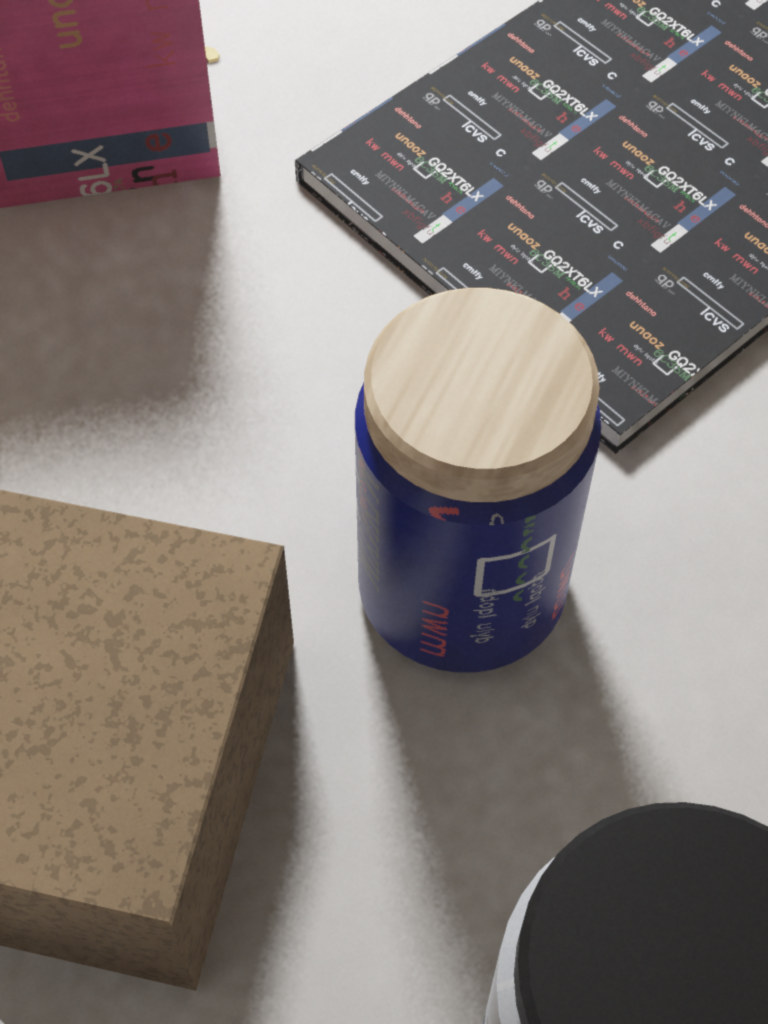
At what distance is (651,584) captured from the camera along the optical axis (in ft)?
1.683

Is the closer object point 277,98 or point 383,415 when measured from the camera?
point 383,415

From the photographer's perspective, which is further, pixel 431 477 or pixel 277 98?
pixel 277 98

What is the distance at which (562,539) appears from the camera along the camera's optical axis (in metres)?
0.440

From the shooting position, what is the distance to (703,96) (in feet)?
1.998

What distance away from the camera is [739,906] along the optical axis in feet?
1.053

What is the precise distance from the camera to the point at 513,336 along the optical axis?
1.377 feet

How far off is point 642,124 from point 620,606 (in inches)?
7.92

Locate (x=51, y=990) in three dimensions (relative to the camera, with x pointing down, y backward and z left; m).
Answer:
(0.135, -0.445, 0.093)

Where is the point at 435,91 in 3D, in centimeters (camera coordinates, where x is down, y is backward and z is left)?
(-16.2, -61.0, -2.0)

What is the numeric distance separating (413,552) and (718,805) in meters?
0.126

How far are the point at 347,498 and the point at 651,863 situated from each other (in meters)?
0.228

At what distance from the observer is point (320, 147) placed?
595mm

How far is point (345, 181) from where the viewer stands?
58.6 centimetres

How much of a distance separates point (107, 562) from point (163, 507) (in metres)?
0.085

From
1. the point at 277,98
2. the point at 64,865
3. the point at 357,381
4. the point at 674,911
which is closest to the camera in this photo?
the point at 674,911

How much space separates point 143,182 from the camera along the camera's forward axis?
0.597m
